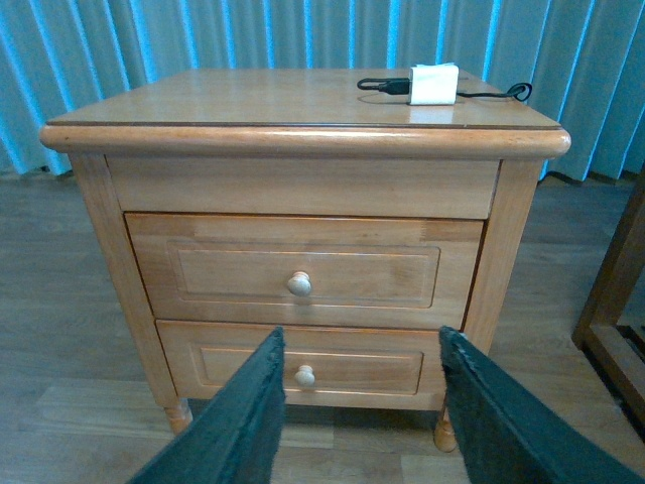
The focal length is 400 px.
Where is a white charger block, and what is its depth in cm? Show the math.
Position in the image: (433, 83)
Edge pixels: (411, 84), (457, 84)
Apparent size = 457 - 411 = 46 px
True size ≈ 4.7 cm
Distance = focal length * true size / apparent size = 400 * 4.7 / 46 = 40.9 cm
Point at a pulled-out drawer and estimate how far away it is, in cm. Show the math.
Position in the image: (373, 272)
Edge pixels: (140, 268), (471, 275)
Apparent size = sqrt((471 - 140)^2 + (275 - 268)^2) = 331 px
True size ≈ 36.4 cm
Distance = focal length * true size / apparent size = 400 * 36.4 / 331 = 44.0 cm
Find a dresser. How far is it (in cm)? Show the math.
Position in the image: (258, 201)
Edge pixels: (105, 257), (524, 221)
Apparent size = sqrt((524 - 105)^2 + (257 - 221)^2) = 421 px
True size ≈ 44.1 cm
Distance = focal length * true size / apparent size = 400 * 44.1 / 421 = 41.9 cm
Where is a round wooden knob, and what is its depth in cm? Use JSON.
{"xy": [298, 284], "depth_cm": 42.2}
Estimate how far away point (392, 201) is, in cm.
38.2
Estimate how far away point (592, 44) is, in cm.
116.8
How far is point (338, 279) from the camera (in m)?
0.44
